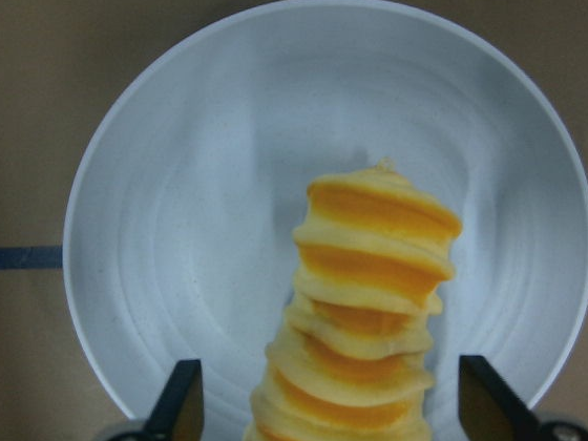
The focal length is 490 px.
Give the straight-line distance between the plate located at (295, 90) and the tool tip. Reply in plain English.
=> The distance separating the plate located at (295, 90) from the fingertips is 0.107 meters.
